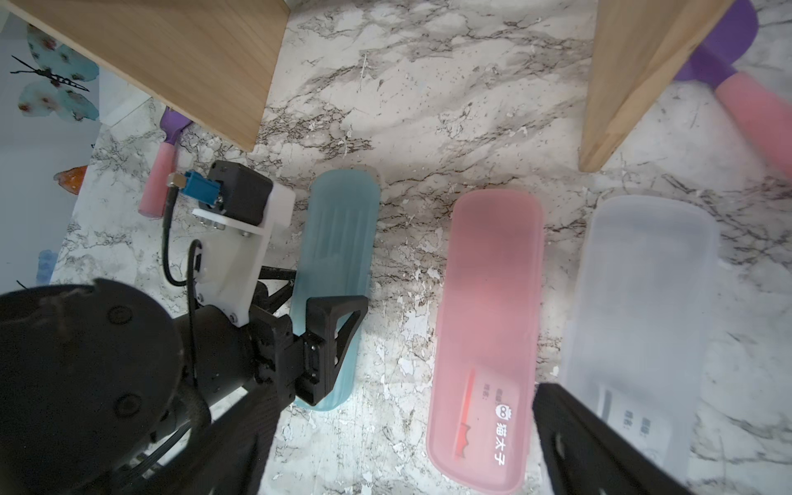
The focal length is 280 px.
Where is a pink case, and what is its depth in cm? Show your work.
Location: (488, 317)
Endpoints: (437, 336), (536, 345)
Size in pixels = √((536 - 437)² + (345 - 336)²) = 99 px
Physical size ≈ 7.5 cm
Depth = focal length × physical size / size in pixels = 280 × 7.5 / 99 = 21.2 cm
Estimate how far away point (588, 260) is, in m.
0.220
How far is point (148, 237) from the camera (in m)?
0.401
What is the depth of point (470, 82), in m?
0.282
